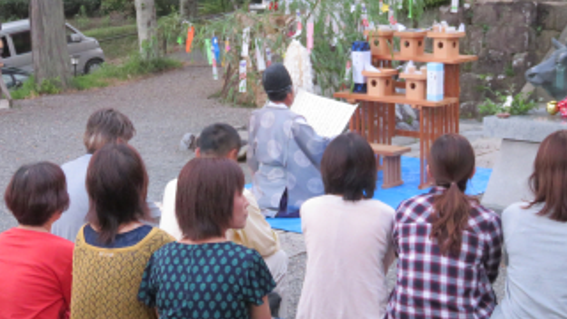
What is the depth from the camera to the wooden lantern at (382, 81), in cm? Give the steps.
Edge pixels: (363, 71), (397, 71)
Real size across the line of sight ≈ 30.0 cm
Size in pixels = 397 - 363 = 34 px
Focal length ≈ 820 px
Depth = focal length · real size / size in pixels = 820 · 30.0 / 34 = 723.5 cm
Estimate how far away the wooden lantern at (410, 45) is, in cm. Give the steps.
Edge pixels: (394, 32), (427, 32)
Real size across the line of sight ≈ 27.6 cm
Size in pixels = 427 - 394 = 33 px
Depth = focal length · real size / size in pixels = 820 · 27.6 / 33 = 685.8 cm
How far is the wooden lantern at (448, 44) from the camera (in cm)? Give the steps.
Edge pixels: (428, 35), (464, 35)
Real size across the line of sight ≈ 30.4 cm
Size in pixels = 464 - 428 = 36 px
Depth = focal length · real size / size in pixels = 820 · 30.4 / 36 = 692.4 cm
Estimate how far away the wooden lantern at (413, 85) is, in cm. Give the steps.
Edge pixels: (414, 70), (414, 100)
Real size across the line of sight ≈ 24.6 cm
Size in pixels = 100 - 70 = 30 px
Depth = focal length · real size / size in pixels = 820 · 24.6 / 30 = 672.4 cm
